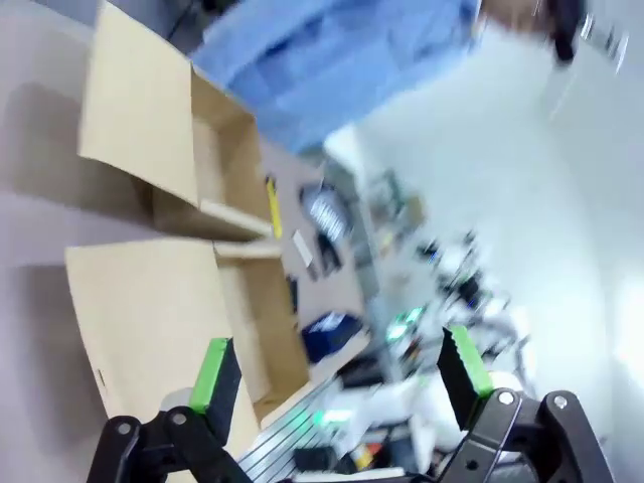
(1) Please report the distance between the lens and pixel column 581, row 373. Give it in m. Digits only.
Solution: 2.70
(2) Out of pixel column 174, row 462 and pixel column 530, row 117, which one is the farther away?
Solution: pixel column 530, row 117
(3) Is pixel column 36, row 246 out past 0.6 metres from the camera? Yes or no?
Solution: No
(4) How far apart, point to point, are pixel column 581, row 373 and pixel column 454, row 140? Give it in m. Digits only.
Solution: 2.67
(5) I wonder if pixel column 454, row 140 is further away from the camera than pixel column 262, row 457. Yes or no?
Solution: Yes
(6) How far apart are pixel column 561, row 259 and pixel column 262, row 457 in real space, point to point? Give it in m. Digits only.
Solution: 3.32
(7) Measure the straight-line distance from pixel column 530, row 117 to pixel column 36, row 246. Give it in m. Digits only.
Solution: 4.09
